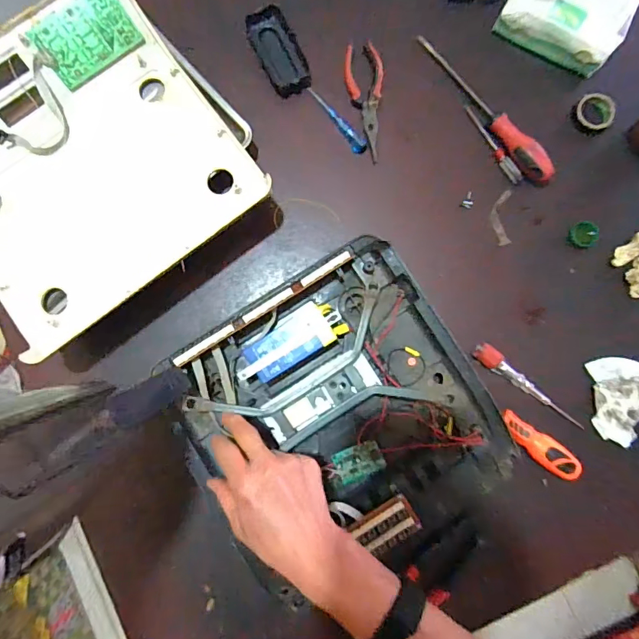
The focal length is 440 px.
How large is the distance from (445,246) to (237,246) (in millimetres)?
275

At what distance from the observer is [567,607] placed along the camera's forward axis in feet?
4.283

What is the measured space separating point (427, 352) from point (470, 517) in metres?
0.206

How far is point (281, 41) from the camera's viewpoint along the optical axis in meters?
0.594

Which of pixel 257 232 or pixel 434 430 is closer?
pixel 434 430

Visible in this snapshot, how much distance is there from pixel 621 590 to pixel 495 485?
3.649 feet

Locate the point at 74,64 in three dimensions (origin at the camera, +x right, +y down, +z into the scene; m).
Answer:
(-0.297, -0.310, 0.525)

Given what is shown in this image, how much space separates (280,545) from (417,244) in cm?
40.1

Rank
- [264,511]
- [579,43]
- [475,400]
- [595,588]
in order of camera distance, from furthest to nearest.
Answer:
[595,588]
[579,43]
[475,400]
[264,511]

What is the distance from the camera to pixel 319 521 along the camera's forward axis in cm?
38.7

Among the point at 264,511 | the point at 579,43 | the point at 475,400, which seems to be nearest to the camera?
the point at 264,511

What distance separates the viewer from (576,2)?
0.542m

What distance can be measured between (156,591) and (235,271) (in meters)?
0.411

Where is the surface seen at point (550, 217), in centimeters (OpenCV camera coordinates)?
(29.2, -13.0, 57.3)

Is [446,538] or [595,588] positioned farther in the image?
[595,588]

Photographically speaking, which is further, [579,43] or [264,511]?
[579,43]

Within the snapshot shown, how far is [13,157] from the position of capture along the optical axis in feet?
1.746

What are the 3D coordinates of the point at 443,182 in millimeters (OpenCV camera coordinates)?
(160, -178, 580)

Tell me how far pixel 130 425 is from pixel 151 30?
0.489m

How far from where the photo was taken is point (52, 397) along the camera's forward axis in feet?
0.988

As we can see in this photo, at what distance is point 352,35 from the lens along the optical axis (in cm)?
60.6

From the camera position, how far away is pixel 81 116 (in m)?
0.541

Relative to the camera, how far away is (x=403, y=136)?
59.5 centimetres
